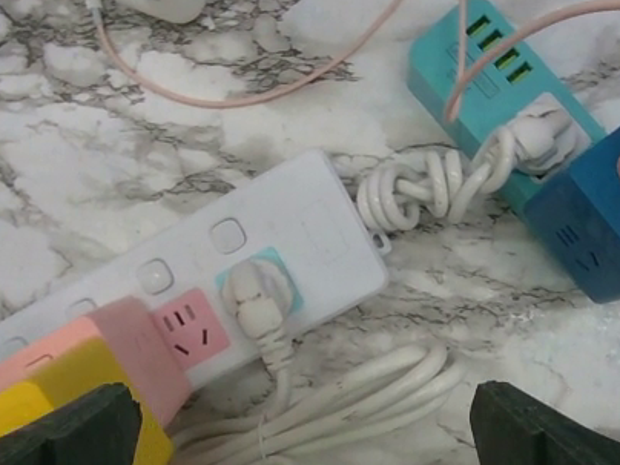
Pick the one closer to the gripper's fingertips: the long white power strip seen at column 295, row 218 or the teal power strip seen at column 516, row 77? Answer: the long white power strip
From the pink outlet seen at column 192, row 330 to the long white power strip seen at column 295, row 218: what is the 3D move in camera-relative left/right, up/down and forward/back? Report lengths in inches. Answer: 2.0 inches right; 2.2 inches up; 0.3 inches back
